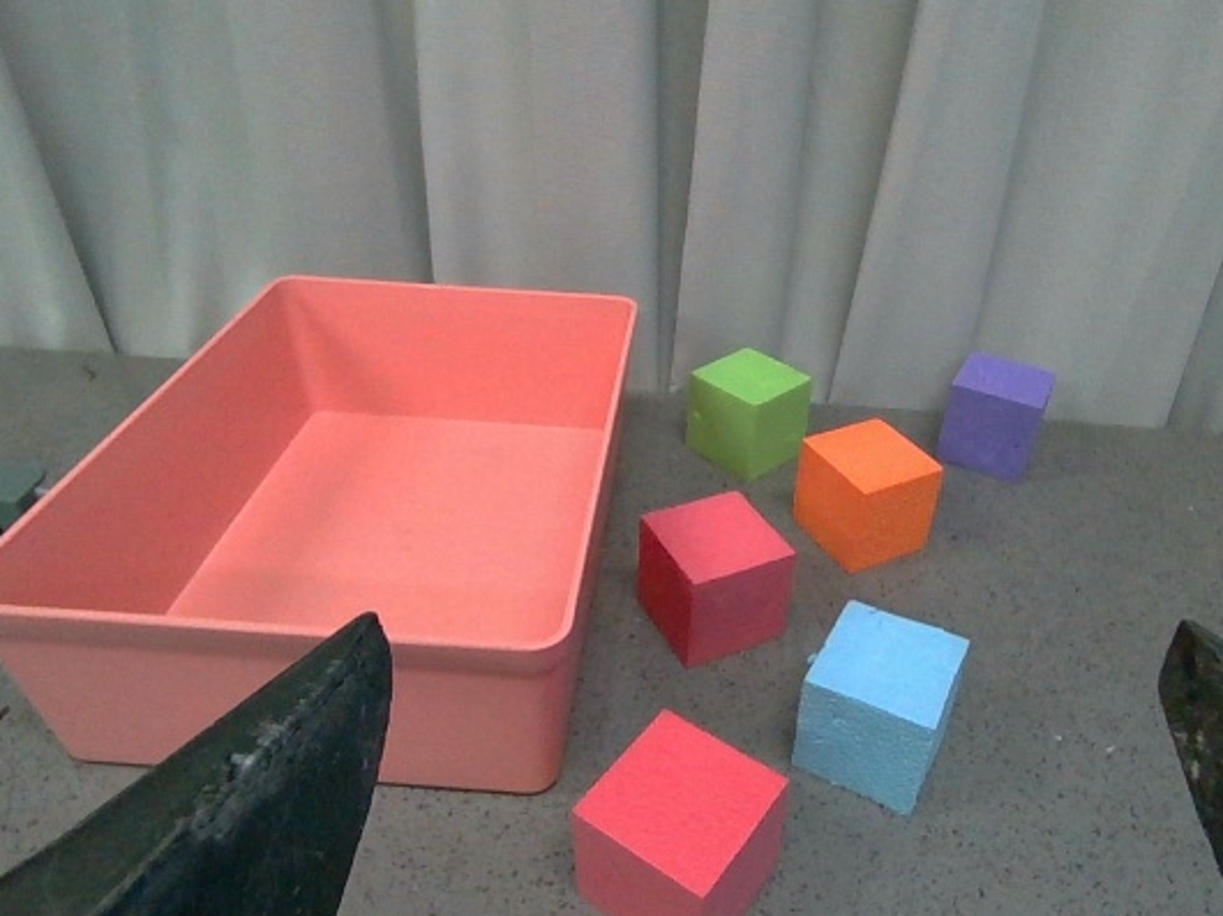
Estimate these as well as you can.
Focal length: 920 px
[request] Does the width of the light sky-blue foam cube located at <882, 681> exceed 3 centimetres? Return JSON.
[reply] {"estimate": true}
[request] Which is the closer of the two, the red cube located at <714, 559> or the light sky-blue foam cube located at <882, 681>? Return JSON.
[reply] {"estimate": "light sky-blue foam cube"}
[request] What is the true 3D distance from the red cube located at <714, 559> to the light sky-blue foam cube located at <882, 681>, in cm? Return JSON.
[reply] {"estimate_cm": 10.6}
